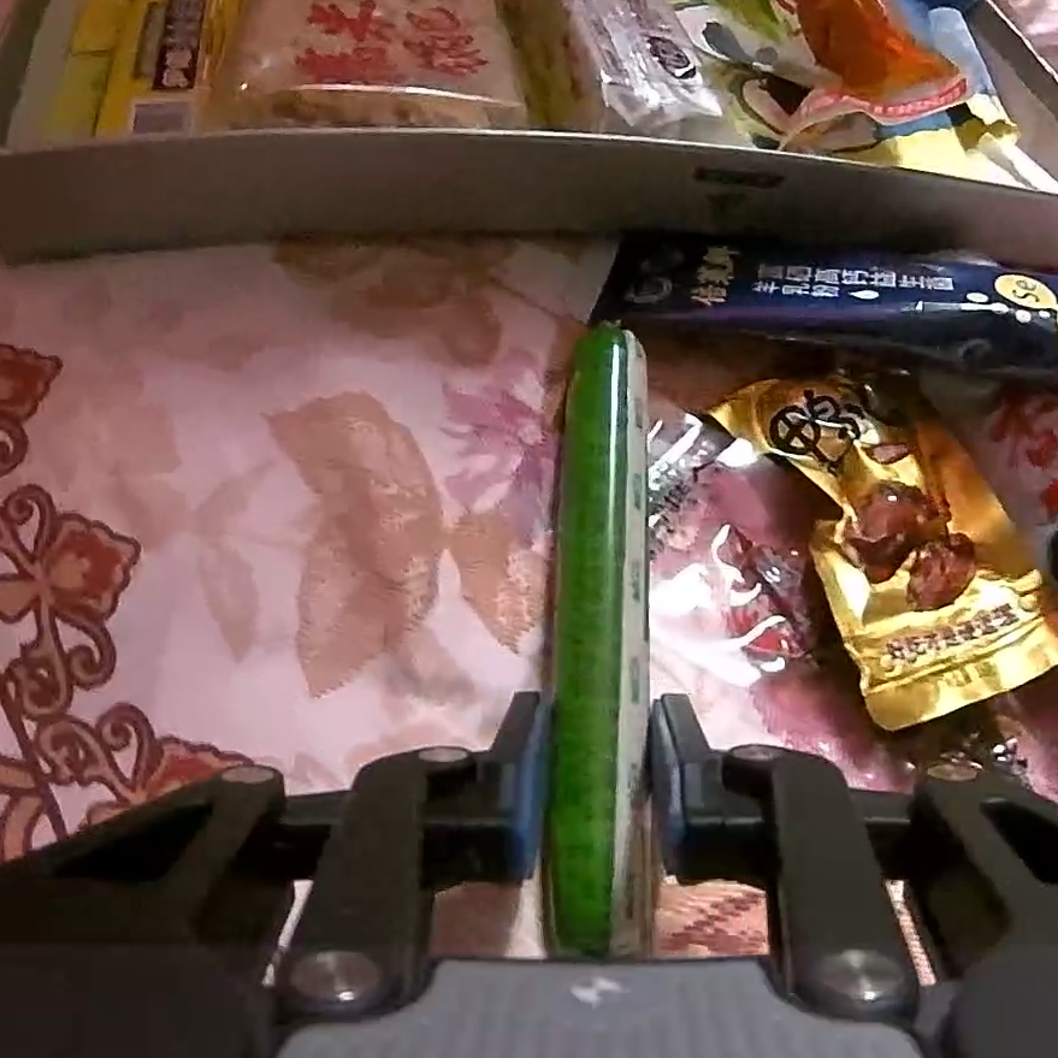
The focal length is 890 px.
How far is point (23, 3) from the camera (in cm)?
17.5
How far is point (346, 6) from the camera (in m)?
0.207
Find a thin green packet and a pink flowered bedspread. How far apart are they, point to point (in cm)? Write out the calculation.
Thin green packet: at (592, 604), depth ≈ 15.7 cm
Pink flowered bedspread: at (110, 448), depth ≈ 16.6 cm
Difference across the image ≈ 10.5 cm
Depth difference = 16.6 − 15.7 = 0.9 cm
Total distance = √(difference across the image² + depth difference²) = √(10.5² + 0.9²) = 10.5 cm
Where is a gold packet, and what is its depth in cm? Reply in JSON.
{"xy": [917, 555], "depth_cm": 20.0}
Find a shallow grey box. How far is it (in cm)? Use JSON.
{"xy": [413, 200], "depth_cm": 19.6}
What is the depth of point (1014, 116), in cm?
30.7
